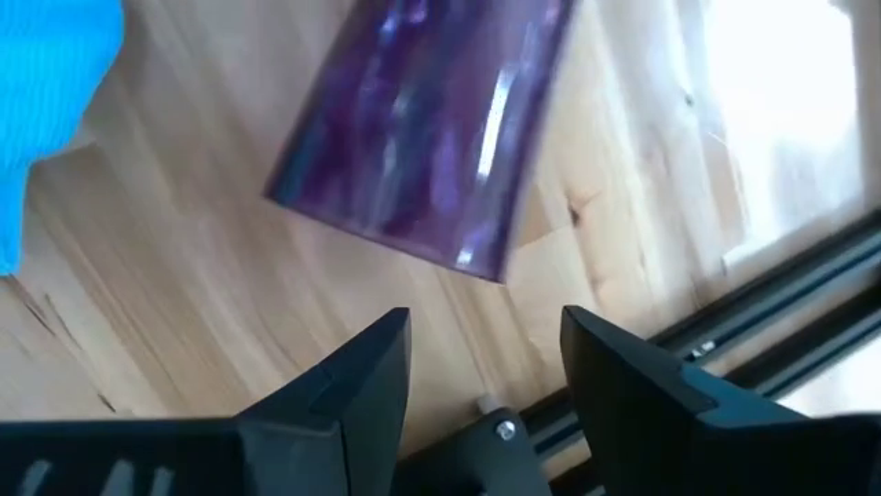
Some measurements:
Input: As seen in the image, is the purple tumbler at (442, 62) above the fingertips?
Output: yes
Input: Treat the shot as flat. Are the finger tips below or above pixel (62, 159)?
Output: below
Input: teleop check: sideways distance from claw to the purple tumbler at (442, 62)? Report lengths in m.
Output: 0.014 to the left
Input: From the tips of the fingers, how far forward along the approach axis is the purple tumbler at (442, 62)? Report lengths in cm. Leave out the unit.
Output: 10.7
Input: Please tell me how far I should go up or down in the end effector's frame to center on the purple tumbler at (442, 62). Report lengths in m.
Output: 0.064 up
